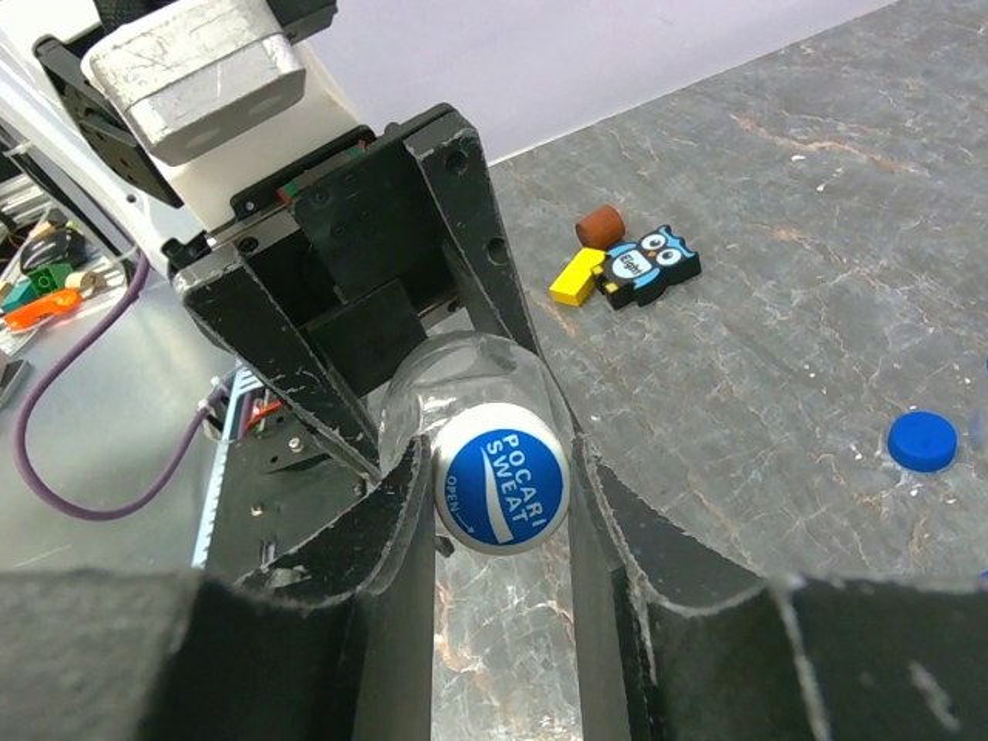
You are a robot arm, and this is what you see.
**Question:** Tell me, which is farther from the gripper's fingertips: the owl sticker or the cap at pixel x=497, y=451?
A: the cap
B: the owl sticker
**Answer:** B

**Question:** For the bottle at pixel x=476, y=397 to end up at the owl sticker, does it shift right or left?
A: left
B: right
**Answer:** B

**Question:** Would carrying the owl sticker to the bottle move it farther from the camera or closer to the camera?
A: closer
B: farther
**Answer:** A

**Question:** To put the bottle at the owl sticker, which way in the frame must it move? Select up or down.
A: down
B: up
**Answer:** B

